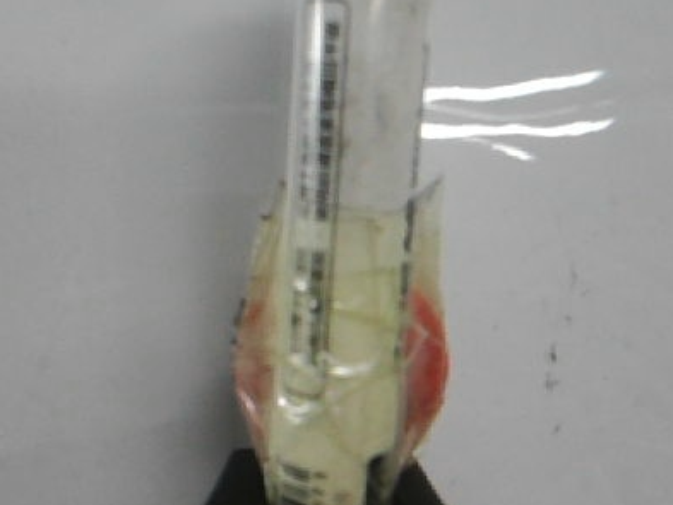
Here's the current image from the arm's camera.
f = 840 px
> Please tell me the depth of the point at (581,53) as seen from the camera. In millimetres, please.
134 mm
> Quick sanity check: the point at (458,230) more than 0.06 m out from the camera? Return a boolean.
true
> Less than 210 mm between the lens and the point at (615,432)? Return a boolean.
true
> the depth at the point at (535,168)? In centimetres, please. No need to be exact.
14 cm
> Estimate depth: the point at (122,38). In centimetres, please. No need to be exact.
13 cm
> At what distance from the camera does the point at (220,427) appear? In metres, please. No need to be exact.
0.14 m
